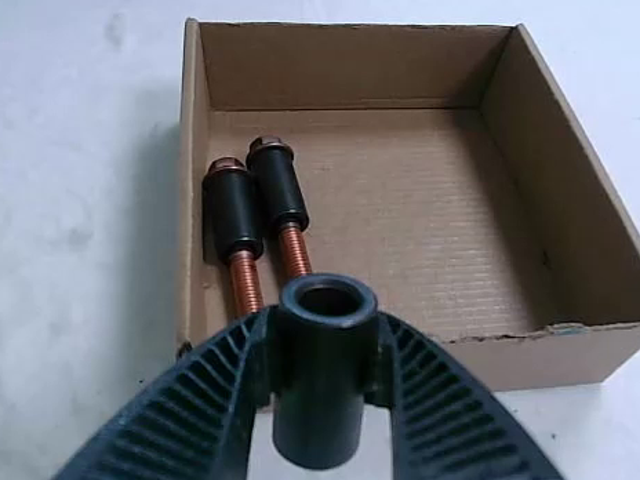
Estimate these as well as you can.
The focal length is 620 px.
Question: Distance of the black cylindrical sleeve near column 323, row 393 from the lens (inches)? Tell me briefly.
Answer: 5.0 inches or so.

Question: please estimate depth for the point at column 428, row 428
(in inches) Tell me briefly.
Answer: I'd estimate 3.7 inches.

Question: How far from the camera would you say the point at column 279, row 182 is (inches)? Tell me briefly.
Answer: It's about 10.0 inches away.

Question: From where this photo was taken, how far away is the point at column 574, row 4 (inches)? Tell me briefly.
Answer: 15.0 inches or so.

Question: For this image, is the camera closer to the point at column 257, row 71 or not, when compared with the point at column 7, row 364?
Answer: no

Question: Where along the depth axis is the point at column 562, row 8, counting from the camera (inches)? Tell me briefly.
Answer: Depth: 14.8 inches.

